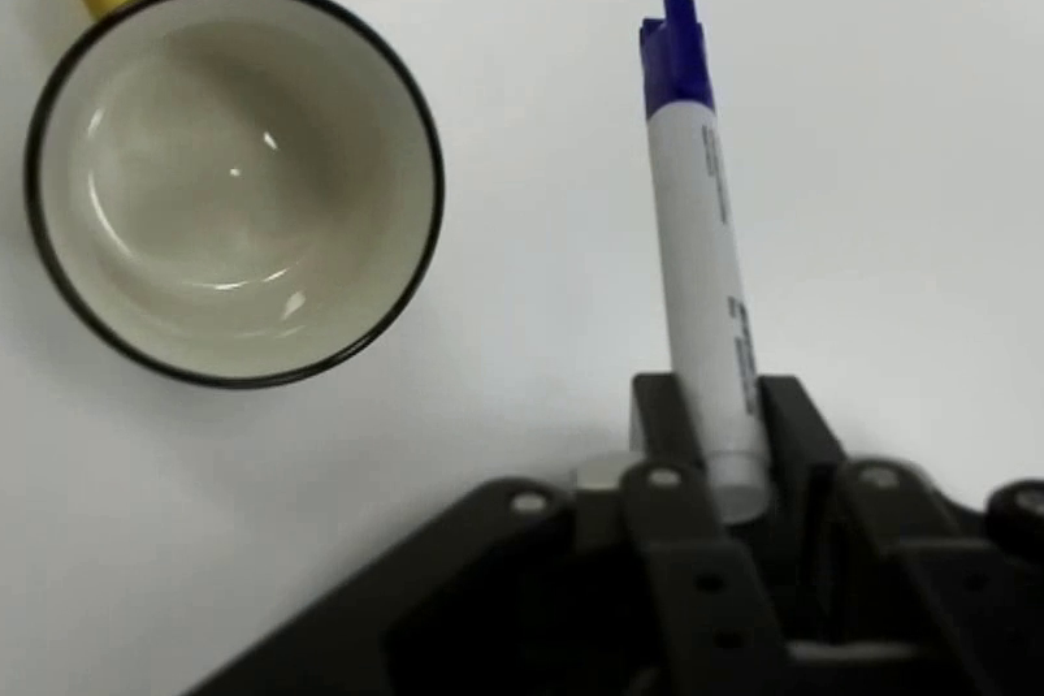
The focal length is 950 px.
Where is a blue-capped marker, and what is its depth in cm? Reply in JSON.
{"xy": [697, 247], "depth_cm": 17.7}
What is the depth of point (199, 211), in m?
0.299
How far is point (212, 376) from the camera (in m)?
0.223
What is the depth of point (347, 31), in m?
0.236
